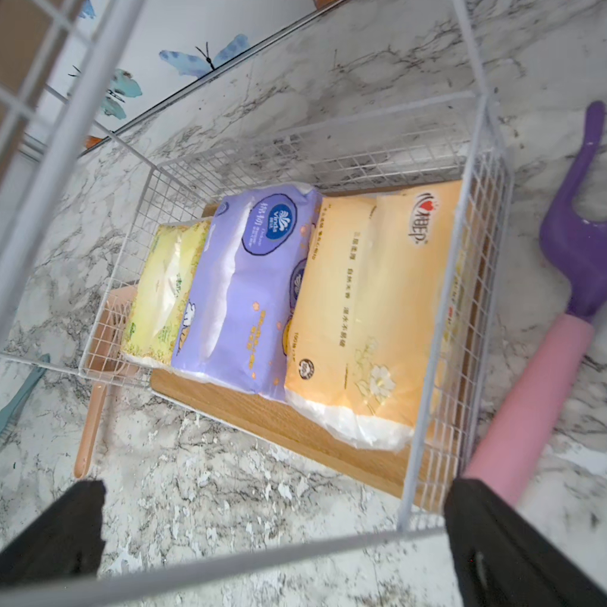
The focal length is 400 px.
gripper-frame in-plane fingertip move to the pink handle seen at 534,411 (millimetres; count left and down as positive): [-131, 54]
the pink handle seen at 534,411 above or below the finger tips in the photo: above
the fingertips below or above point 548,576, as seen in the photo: above
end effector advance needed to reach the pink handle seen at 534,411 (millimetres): 87
